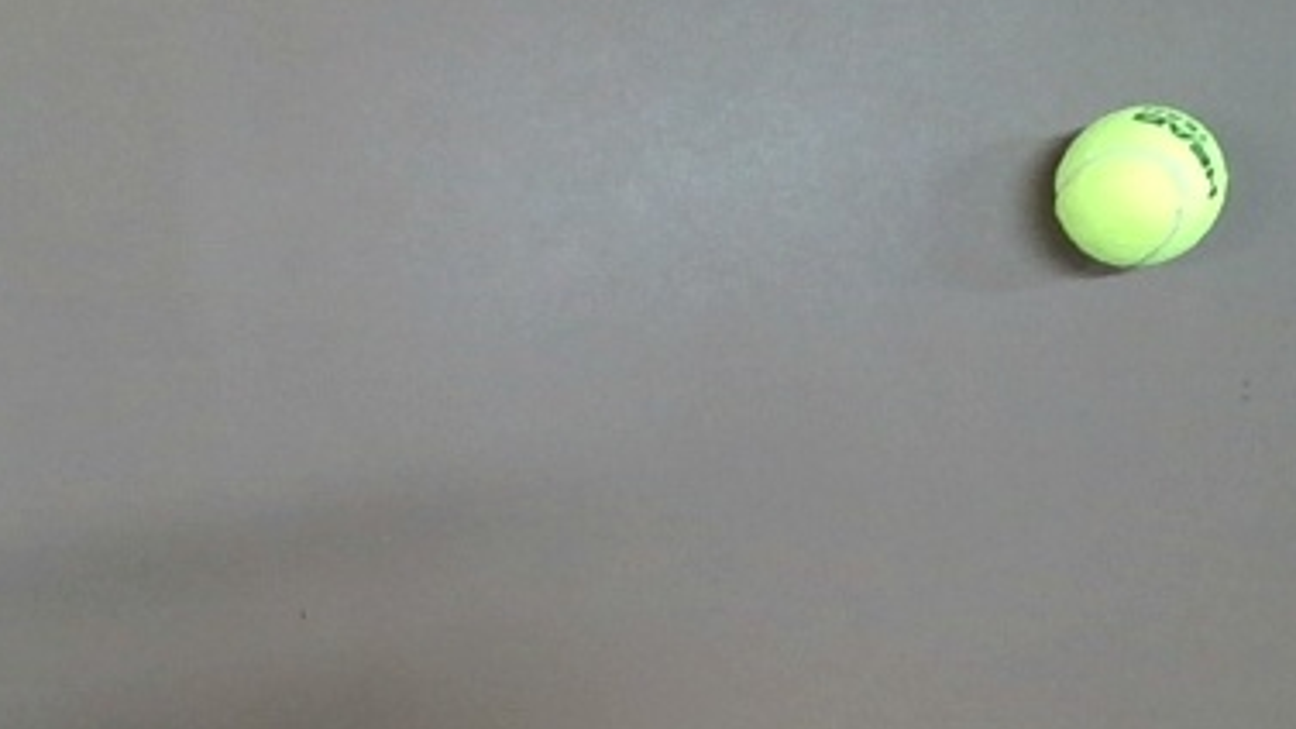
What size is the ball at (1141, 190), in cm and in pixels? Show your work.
Real span ≈ 6.5 cm
Edges: (1141, 108), (1141, 266)
Span in the image = 266 - 108 = 158 px
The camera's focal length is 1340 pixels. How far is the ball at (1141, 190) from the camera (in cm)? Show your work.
Depth = focal length × real span / span in the image = 1340 × 6.5 / 158 = 55.1 cm
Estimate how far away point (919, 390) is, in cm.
61.1
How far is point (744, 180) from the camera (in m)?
0.596
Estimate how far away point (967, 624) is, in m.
0.628
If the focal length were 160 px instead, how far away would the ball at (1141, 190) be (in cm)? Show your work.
Depth = focal length × real span / span in the image = 160 × 6.5 / 158 = 6.6 cm
